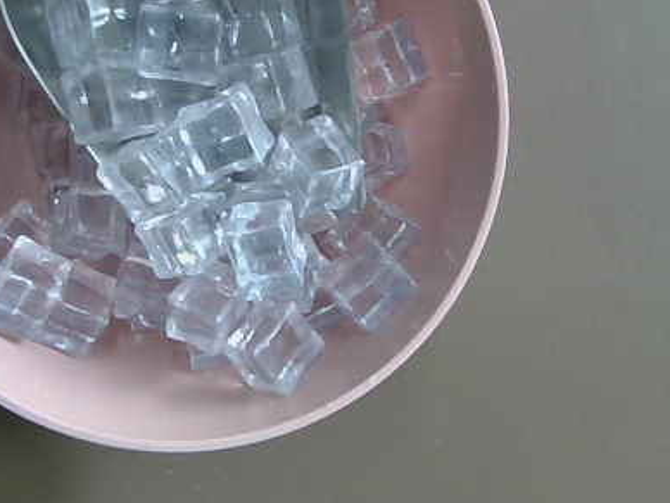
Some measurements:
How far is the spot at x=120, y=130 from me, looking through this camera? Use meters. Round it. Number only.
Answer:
0.24
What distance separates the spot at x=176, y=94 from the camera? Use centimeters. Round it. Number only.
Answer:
24
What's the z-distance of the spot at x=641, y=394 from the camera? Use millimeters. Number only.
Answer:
383
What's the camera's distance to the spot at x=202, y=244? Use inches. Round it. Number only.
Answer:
10
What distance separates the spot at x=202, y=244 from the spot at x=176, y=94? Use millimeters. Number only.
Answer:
48
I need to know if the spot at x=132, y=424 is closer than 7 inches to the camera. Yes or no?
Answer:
No.
